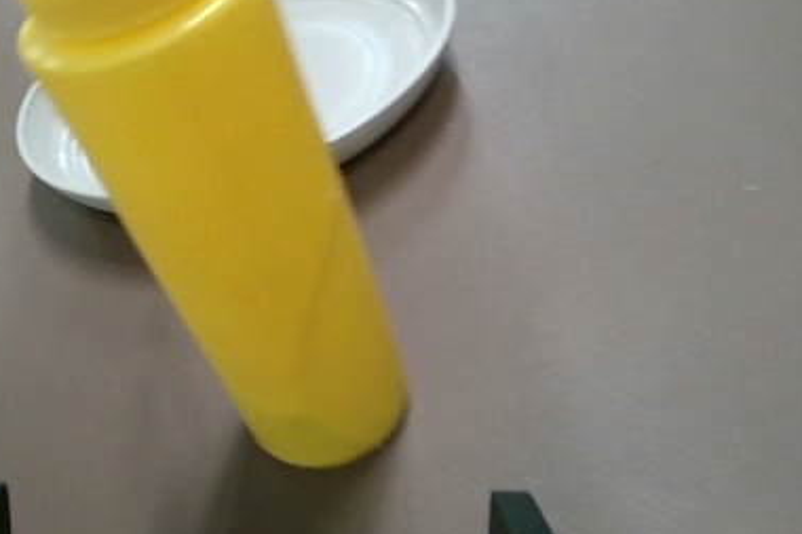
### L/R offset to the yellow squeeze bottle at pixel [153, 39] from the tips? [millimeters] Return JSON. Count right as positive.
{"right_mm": -15}

